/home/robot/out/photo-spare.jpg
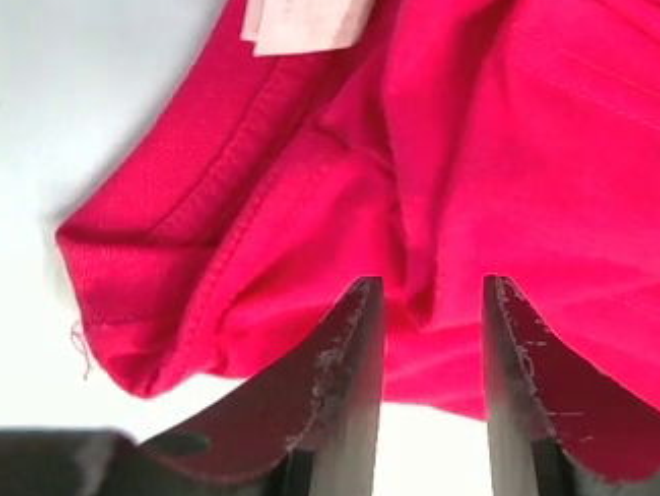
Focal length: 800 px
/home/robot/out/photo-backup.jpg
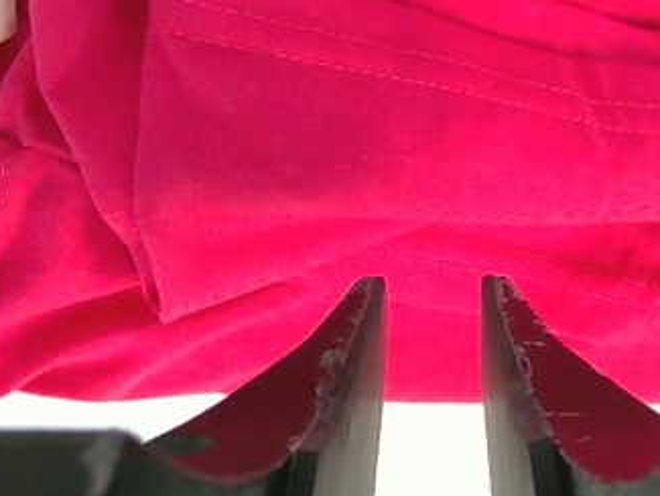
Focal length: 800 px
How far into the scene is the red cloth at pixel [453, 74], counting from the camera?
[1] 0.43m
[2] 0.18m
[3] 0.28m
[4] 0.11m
[2] 0.18m
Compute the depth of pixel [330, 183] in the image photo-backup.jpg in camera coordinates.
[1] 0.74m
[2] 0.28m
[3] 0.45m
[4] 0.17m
[4] 0.17m
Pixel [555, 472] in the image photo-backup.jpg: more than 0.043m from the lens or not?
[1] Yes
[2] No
[1] Yes
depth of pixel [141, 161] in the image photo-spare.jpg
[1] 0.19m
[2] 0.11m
[1] 0.19m
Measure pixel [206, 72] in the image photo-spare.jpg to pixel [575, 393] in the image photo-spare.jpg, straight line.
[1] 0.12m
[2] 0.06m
[1] 0.12m
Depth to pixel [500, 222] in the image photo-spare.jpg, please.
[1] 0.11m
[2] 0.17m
[2] 0.17m
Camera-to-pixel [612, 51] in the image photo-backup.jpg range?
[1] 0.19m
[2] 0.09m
[1] 0.19m
